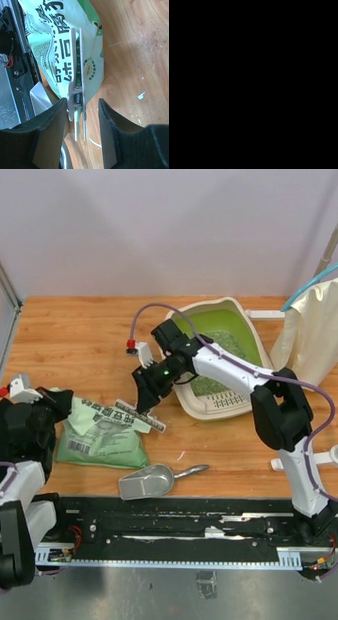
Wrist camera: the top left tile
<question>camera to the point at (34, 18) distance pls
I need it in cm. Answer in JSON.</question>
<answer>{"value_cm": 20}</answer>
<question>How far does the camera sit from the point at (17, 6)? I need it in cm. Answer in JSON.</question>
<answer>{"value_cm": 39}</answer>
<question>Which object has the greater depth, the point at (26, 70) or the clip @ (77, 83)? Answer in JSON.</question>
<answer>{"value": "point at (26, 70)"}</answer>
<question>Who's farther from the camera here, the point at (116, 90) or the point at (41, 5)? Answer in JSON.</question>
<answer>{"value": "point at (116, 90)"}</answer>
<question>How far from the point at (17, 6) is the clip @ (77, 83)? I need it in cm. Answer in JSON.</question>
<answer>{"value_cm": 37}</answer>
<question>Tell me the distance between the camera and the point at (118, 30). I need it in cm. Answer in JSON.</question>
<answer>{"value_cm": 22}</answer>
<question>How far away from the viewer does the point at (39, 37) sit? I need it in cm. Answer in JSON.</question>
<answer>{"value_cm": 22}</answer>
